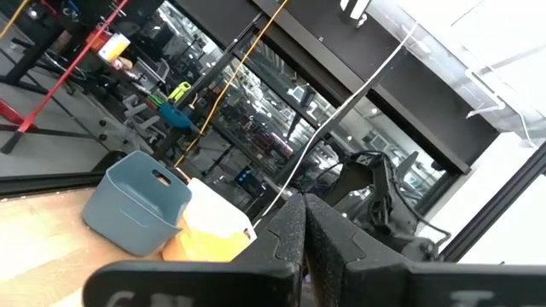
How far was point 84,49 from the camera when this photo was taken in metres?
1.95

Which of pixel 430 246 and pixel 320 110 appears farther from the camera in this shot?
pixel 320 110

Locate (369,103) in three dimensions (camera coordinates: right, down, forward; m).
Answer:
(1.228, -0.688, 3.592)

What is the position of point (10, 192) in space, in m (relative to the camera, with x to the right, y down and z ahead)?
(-0.337, 0.046, 0.348)

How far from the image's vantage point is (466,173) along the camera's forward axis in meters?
3.44

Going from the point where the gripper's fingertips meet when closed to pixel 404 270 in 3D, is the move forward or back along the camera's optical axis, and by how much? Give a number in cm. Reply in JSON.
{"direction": "back", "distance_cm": 7.3}

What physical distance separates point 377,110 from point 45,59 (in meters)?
3.85

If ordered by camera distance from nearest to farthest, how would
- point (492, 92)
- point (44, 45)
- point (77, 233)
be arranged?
point (77, 233), point (44, 45), point (492, 92)

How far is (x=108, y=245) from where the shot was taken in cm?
41.0

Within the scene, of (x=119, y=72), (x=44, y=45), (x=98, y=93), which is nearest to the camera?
(x=119, y=72)

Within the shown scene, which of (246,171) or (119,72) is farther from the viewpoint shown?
(246,171)

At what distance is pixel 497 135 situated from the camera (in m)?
3.47

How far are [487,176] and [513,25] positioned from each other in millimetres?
1670

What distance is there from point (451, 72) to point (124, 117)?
397.4 centimetres

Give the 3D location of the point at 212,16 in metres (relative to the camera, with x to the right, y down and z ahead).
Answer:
(-0.782, -1.744, 3.426)

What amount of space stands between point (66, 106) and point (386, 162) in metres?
3.31

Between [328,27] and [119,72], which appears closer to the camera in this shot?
[119,72]

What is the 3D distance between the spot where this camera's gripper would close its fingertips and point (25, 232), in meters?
0.38

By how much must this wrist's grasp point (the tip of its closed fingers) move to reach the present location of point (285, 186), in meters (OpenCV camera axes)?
(0.038, 0.127, 1.247)

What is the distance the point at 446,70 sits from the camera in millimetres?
3207

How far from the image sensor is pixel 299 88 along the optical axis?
3498mm

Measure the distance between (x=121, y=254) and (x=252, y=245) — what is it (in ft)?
1.43

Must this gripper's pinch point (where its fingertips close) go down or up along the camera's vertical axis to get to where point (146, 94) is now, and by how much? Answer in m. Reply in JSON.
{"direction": "up", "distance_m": 0.482}

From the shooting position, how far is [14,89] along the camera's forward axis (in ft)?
7.60

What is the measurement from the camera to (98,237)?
40.6 cm

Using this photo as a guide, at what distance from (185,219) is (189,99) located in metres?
2.22

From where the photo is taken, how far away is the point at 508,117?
3.12 meters
